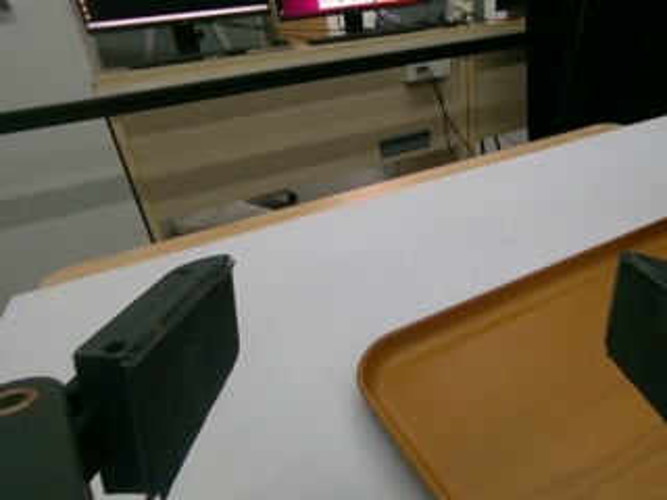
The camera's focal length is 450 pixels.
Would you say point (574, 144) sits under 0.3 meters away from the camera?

No

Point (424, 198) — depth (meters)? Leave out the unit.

0.45

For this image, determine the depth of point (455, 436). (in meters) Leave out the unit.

0.19

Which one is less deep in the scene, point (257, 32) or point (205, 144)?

point (205, 144)

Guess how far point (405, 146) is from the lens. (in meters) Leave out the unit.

1.61

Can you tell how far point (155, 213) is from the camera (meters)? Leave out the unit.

1.41

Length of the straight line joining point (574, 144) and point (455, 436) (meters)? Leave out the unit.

0.48

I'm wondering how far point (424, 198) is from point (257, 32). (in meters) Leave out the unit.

1.69

